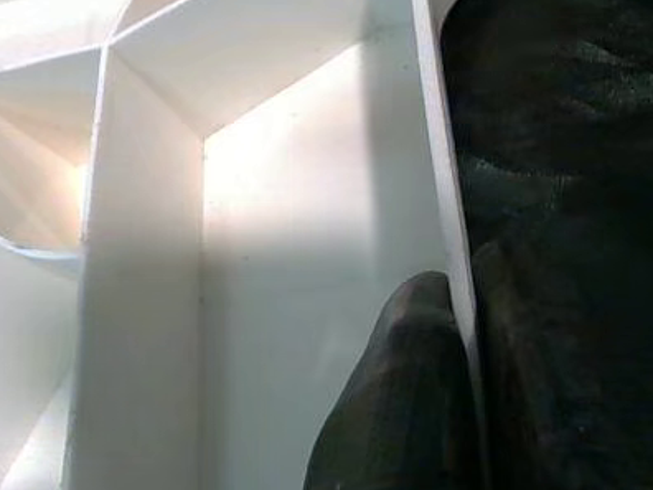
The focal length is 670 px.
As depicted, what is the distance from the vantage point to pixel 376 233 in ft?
0.426

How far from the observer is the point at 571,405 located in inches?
2.36

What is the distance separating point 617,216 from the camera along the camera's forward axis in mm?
126

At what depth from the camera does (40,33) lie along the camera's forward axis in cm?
19.0

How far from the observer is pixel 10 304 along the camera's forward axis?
139 mm

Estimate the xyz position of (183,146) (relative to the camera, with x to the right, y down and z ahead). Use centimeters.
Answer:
(-3.1, -2.2, 14.9)

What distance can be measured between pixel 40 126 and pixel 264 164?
1.98 inches

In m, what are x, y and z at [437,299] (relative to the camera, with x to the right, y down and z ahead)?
(0.013, 0.006, 0.077)

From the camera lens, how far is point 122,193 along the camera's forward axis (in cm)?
13.0

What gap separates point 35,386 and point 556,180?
0.114 meters

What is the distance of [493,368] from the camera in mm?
69

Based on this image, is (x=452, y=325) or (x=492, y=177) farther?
(x=492, y=177)

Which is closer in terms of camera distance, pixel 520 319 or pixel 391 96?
pixel 520 319

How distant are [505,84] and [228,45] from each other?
0.059 meters

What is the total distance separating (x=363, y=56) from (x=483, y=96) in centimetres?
2.8

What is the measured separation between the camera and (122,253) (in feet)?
0.411

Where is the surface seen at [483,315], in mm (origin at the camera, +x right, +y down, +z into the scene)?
(18, 8, 75)

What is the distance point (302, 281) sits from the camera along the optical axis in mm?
133

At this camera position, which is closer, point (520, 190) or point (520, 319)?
point (520, 319)

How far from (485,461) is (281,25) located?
0.330 feet

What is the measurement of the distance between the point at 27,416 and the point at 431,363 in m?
0.106
